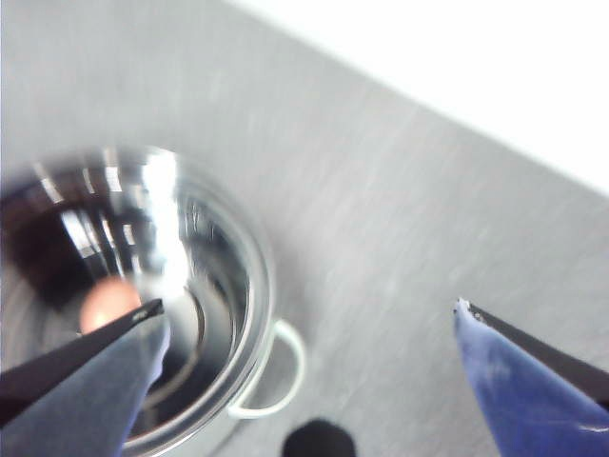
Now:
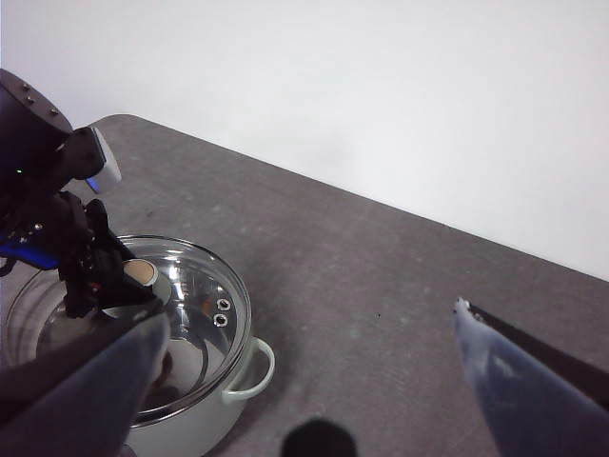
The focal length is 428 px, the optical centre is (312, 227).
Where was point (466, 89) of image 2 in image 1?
out of view
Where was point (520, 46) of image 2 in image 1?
out of view
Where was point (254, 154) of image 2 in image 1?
[266, 18]
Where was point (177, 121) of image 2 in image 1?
out of view
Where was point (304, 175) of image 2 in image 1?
[332, 57]
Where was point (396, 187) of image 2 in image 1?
[455, 88]
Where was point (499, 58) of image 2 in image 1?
out of view
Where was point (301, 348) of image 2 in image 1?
[324, 305]
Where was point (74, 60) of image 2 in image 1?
out of view
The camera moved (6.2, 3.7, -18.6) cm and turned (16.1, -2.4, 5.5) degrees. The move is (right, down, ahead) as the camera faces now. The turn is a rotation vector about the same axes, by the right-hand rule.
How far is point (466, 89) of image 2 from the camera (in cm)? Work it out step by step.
In image 1: out of view, so can't triangulate
Depth ≈ 69.4 cm
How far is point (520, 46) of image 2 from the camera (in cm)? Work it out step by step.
In image 1: out of view, so can't triangulate
Depth ≈ 62.6 cm
